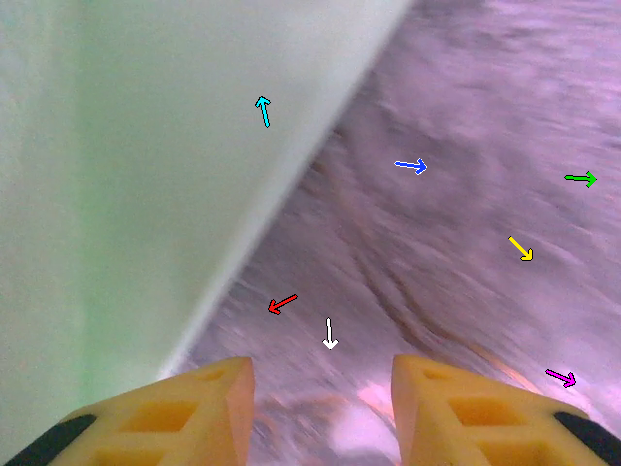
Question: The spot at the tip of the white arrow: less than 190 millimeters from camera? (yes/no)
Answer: yes

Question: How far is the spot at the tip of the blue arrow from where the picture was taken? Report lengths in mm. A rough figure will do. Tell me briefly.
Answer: Maybe 92 millimeters.

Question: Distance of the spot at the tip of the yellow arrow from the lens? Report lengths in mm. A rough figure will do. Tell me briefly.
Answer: 90 millimeters from the camera.

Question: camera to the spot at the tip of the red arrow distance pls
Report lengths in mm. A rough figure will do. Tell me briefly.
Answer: About 112 millimeters from the camera.

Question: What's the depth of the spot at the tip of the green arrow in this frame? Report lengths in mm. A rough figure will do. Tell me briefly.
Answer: Roughly 83 millimeters.

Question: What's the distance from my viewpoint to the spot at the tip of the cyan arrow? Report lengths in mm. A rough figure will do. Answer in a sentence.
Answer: I'd estimate 99 millimeters.

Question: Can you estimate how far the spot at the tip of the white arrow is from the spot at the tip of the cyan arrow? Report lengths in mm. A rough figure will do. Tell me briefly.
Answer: 71 millimeters

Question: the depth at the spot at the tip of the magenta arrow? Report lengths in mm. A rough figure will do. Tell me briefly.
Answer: 93 millimeters, roughly.

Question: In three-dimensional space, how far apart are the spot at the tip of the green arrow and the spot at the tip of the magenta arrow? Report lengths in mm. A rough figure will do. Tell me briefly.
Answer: Best guess: 50 millimeters.

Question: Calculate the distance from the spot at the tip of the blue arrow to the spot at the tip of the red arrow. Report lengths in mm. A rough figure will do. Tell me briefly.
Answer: About 58 millimeters, straight-line.

